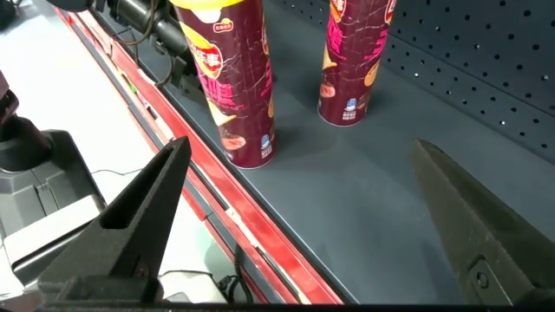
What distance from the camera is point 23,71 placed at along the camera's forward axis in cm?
187.2

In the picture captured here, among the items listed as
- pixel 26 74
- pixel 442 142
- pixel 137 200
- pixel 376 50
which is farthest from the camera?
pixel 26 74

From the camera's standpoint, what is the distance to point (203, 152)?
368 mm

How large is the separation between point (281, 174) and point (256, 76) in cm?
13.0

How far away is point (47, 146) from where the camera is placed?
52.5 centimetres

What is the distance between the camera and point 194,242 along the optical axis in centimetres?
122.0

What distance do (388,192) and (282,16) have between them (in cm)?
39.1

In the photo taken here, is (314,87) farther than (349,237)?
Yes

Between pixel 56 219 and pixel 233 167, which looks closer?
pixel 233 167

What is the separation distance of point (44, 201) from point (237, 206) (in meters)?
0.37

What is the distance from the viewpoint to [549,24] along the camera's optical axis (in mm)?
278

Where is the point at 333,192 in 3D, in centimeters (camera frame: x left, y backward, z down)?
(-6.5, -31.2, 4.0)

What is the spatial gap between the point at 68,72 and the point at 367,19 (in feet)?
7.13

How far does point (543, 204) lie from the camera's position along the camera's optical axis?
0.997ft

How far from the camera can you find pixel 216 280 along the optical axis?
113.0 cm

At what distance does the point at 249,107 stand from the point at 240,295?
1.02 m

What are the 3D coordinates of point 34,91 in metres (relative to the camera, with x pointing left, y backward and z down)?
(1.489, -1.766, -0.405)

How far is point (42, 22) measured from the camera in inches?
85.87

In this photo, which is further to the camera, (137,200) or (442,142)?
(442,142)

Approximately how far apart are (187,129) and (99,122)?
4.910 feet

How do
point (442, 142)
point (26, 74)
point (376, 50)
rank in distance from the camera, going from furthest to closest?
point (26, 74) > point (442, 142) > point (376, 50)

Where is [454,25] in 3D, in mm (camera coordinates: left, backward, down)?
(-220, -342, -159)

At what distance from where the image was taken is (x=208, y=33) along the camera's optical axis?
0.621 ft
